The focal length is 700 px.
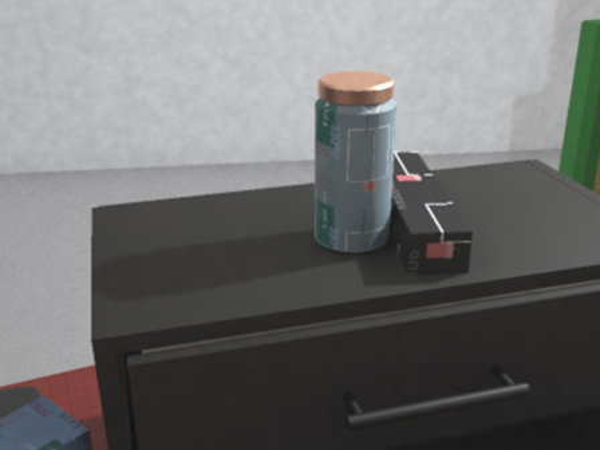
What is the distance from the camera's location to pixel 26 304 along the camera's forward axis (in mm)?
2438

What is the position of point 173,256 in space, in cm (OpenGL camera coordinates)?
(-10.8, -2.7, -59.4)

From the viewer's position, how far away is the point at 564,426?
2.503ft

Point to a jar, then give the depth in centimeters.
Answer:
(354, 161), 55.2 centimeters

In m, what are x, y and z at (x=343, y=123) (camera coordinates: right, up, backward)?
(0.034, 0.079, -0.541)

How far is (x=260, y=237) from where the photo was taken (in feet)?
2.054

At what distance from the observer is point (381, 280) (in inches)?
21.86

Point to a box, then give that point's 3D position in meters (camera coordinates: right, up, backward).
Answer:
(426, 221), at (0.102, 0.003, -0.565)

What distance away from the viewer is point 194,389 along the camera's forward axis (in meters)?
0.508

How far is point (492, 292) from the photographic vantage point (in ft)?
1.838

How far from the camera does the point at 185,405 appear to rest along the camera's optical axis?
51.1 centimetres

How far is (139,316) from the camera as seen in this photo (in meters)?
0.509
